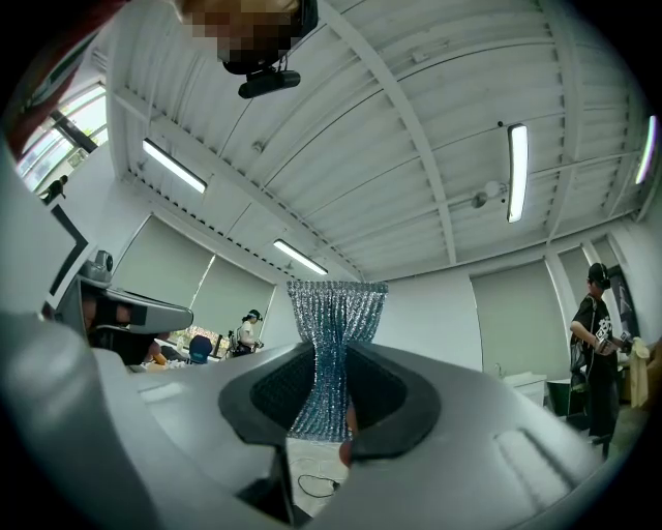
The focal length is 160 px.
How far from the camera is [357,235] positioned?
2404mm

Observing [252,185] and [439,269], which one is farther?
[439,269]

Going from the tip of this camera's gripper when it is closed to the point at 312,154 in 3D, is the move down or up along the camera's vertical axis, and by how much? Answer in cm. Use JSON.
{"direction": "up", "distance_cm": 120.9}

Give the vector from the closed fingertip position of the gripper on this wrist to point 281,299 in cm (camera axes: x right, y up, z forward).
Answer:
(-129.9, -87.6, 393.1)

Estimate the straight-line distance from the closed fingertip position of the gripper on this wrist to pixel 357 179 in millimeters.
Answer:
1853

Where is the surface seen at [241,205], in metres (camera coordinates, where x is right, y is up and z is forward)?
(-1.396, 0.936, 2.173)

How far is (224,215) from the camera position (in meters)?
2.424

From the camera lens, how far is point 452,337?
192.3 cm

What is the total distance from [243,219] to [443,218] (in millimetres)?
3021

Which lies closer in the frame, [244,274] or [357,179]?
[357,179]

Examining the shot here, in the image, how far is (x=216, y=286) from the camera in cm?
296.6

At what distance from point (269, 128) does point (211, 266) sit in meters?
2.992

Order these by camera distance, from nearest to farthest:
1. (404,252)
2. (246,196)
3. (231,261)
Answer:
(246,196) → (404,252) → (231,261)

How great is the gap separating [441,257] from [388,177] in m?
1.865

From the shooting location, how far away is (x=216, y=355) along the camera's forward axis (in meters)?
2.630

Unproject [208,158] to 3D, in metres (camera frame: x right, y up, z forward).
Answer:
(-1.479, 1.287, 1.386)

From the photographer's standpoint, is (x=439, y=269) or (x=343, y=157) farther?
(x=439, y=269)

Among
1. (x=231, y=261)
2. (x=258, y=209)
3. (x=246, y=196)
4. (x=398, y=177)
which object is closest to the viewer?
(x=398, y=177)

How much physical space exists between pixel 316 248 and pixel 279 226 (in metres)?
0.720

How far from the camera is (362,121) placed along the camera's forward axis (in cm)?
108.5

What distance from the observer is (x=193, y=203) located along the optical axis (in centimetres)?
219.0

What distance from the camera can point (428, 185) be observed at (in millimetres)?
1493

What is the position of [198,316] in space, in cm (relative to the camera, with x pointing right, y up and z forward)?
(-271.2, -104.8, 255.2)

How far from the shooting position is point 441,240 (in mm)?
2177

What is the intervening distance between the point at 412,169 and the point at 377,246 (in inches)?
55.30

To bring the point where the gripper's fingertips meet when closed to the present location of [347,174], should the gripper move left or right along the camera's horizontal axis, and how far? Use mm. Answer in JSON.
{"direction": "right", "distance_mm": 189}

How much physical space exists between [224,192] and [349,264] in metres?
2.536
